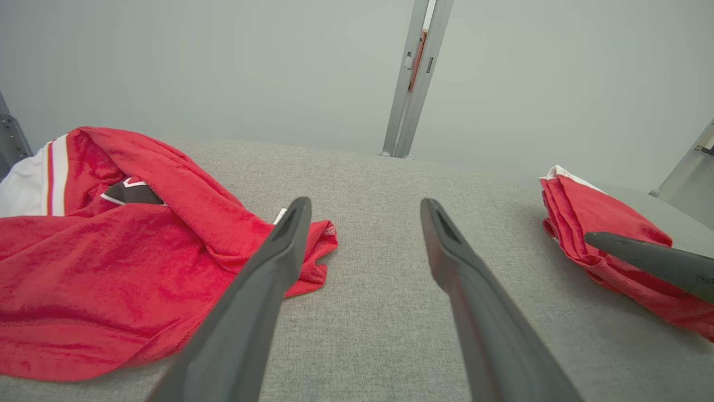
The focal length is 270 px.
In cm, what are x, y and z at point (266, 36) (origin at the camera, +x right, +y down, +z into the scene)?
(-20.1, -35.0, 60.5)

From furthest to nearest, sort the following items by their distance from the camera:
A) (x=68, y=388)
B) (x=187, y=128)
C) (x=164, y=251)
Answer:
(x=187, y=128) > (x=164, y=251) > (x=68, y=388)

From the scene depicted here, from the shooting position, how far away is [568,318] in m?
0.229

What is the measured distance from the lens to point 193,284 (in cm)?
19.8

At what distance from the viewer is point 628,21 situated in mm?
623

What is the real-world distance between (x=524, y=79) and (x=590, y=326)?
2.152 ft

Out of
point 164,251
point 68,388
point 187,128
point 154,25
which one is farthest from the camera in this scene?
point 187,128

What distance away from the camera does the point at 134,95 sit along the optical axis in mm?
648

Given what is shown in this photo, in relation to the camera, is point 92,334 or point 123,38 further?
point 123,38

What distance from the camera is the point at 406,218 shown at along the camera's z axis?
0.307 metres

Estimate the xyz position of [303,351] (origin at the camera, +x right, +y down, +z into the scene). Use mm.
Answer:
(-35, 106, 179)

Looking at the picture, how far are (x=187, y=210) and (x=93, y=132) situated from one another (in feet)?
0.340

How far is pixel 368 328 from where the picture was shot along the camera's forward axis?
7.79 inches

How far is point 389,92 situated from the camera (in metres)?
0.694

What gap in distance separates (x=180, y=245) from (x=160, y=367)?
0.087m

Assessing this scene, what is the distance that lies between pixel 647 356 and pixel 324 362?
10.53 inches

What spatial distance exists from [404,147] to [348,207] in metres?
0.511

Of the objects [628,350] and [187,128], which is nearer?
[628,350]

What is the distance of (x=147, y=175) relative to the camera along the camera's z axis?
207 mm

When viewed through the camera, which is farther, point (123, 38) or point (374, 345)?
point (123, 38)

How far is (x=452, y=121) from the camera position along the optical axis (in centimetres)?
73.9

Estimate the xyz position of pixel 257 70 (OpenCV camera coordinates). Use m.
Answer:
(-0.233, -0.288, 0.642)

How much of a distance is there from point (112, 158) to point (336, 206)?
20.2cm
